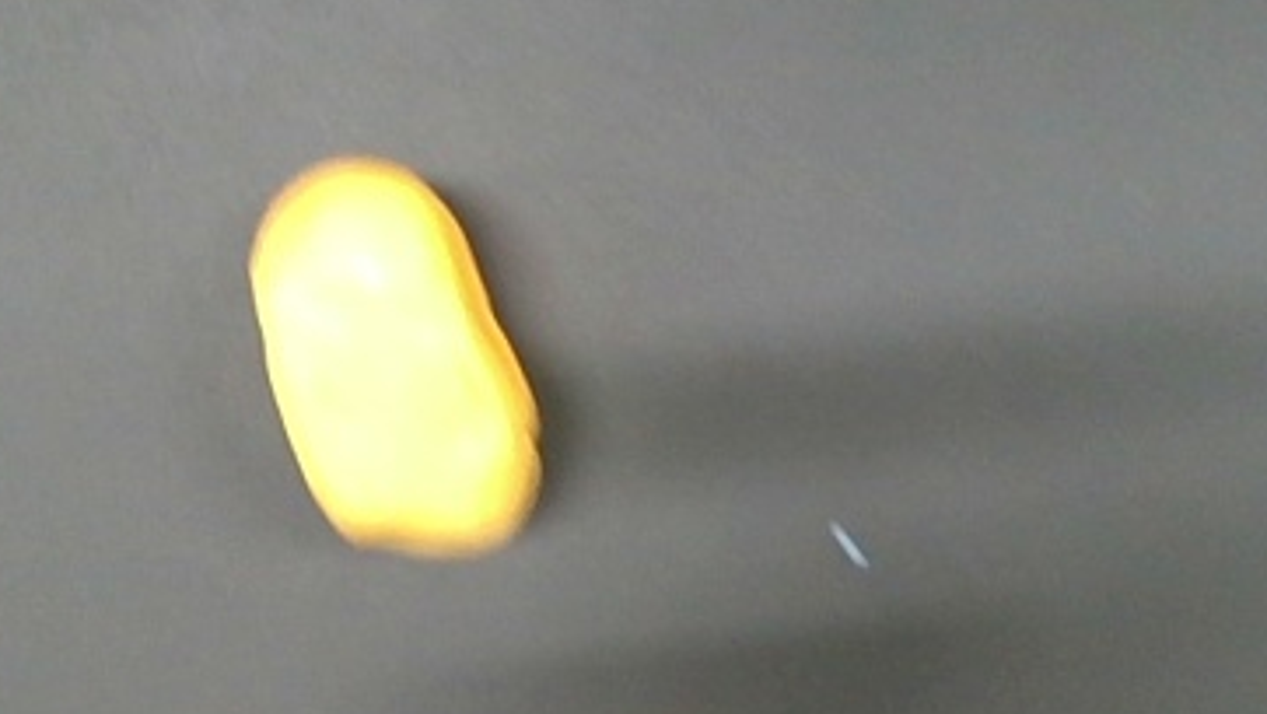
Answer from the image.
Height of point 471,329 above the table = 4.1 cm.
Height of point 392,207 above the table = 4.1 cm.
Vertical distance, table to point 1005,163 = 0.0 cm.
